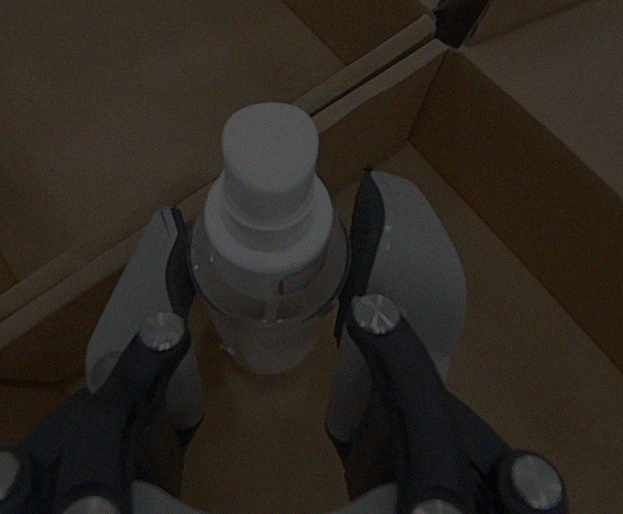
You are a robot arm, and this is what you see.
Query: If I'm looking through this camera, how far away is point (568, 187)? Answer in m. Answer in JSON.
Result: {"result_m": 0.178}
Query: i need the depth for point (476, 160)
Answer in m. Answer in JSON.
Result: {"result_m": 0.209}
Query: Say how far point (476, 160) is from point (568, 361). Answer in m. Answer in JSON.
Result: {"result_m": 0.098}
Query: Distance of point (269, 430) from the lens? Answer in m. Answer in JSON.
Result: {"result_m": 0.202}
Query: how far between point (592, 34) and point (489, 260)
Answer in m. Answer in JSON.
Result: {"result_m": 0.119}
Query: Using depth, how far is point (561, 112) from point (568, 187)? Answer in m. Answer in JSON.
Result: {"result_m": 0.029}
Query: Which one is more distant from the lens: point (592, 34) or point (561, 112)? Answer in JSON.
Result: {"result": "point (592, 34)"}
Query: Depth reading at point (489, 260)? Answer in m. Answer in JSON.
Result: {"result_m": 0.225}
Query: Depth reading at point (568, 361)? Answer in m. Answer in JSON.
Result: {"result_m": 0.214}
